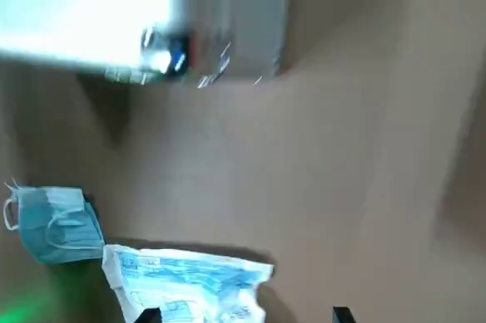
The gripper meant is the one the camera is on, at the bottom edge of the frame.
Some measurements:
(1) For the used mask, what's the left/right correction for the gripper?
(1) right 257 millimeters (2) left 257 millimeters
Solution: (2)
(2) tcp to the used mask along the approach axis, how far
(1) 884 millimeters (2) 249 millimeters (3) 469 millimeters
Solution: (2)
